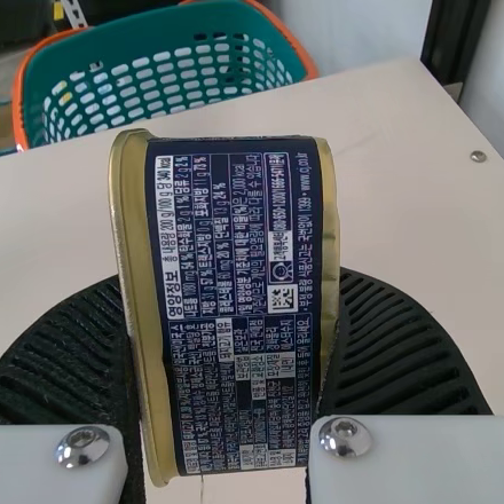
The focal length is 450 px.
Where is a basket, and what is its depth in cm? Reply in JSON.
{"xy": [152, 63], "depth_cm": 71.4}
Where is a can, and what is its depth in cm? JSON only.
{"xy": [227, 226], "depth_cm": 9.2}
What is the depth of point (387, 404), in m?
0.078
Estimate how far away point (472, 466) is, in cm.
6.0
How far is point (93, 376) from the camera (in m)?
0.083
